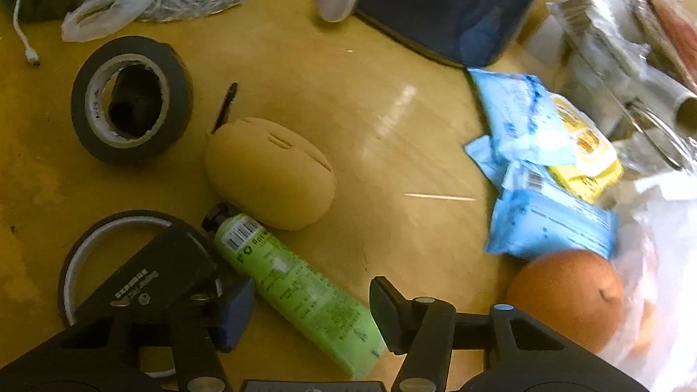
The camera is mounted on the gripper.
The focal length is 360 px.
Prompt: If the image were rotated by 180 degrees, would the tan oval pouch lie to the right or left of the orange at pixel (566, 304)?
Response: right

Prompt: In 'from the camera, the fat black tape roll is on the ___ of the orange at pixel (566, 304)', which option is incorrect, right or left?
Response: right

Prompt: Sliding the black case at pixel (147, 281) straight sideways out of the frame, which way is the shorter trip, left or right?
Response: left

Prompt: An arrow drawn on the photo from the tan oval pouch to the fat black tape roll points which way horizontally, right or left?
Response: left

